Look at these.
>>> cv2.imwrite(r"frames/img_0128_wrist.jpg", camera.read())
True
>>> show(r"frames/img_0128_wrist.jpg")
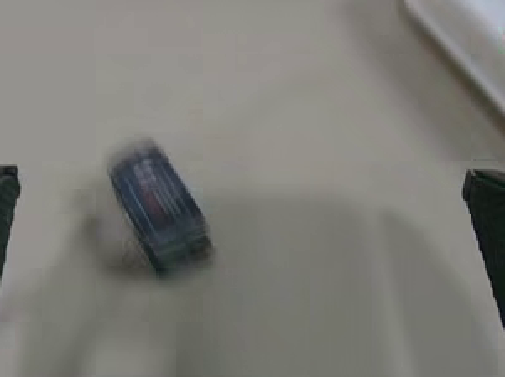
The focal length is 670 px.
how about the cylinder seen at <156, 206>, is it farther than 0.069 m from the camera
yes
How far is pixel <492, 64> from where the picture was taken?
~0.174 m
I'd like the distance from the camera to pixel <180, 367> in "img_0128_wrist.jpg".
~0.139 m
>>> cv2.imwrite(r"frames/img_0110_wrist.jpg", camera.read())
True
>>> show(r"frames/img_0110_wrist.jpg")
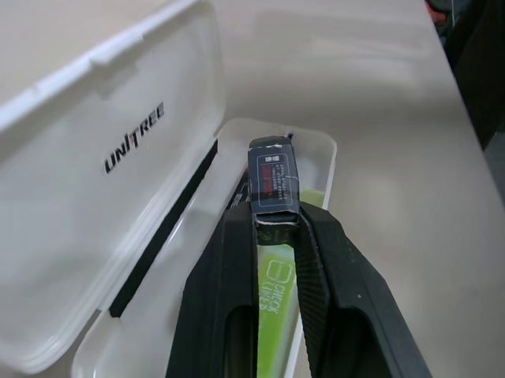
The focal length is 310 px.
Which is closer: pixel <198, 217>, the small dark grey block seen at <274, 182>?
the small dark grey block seen at <274, 182>
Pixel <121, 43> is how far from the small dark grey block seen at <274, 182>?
~0.078 m
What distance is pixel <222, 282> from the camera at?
~0.062 m
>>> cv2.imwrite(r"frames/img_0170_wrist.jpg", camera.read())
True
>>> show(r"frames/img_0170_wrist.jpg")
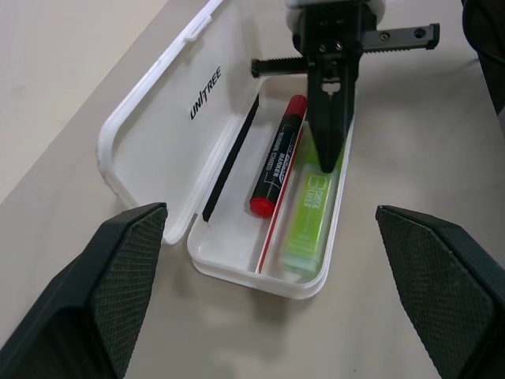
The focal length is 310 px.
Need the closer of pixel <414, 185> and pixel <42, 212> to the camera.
pixel <414, 185>
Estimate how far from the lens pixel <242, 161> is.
~0.239 m
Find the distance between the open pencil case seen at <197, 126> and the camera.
~0.201 m
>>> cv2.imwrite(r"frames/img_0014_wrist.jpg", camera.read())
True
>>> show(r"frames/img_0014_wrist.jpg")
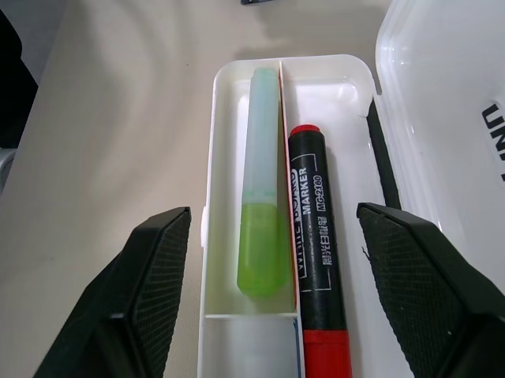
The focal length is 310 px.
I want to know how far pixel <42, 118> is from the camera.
~0.188 m
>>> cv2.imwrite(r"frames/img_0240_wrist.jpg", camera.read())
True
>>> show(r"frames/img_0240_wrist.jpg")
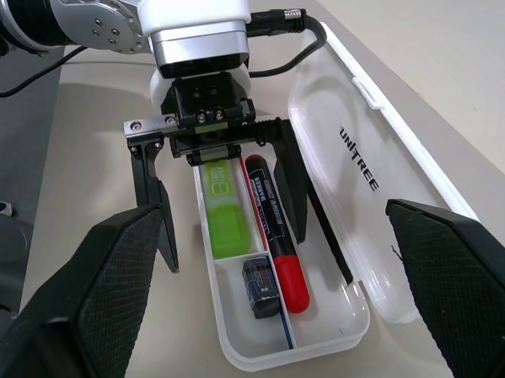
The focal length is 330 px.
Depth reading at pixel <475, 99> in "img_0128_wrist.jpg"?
~0.186 m
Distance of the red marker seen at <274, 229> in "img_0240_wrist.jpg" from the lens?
~0.217 m
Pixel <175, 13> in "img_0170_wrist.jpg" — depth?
~0.430 m
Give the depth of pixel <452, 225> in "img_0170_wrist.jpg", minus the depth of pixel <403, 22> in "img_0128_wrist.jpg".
-0.133 m
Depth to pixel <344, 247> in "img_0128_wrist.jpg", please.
~0.155 m
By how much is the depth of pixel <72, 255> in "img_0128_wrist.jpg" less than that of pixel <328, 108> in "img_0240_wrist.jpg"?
0.072 m
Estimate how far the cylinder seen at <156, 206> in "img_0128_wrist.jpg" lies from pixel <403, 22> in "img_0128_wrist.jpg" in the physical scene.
~0.108 m
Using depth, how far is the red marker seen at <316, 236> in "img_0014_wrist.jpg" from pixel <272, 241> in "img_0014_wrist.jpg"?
~0.018 m
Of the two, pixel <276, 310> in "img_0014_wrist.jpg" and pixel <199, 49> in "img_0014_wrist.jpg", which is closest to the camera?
pixel <276, 310> in "img_0014_wrist.jpg"
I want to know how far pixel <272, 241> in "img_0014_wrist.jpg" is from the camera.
~0.130 m
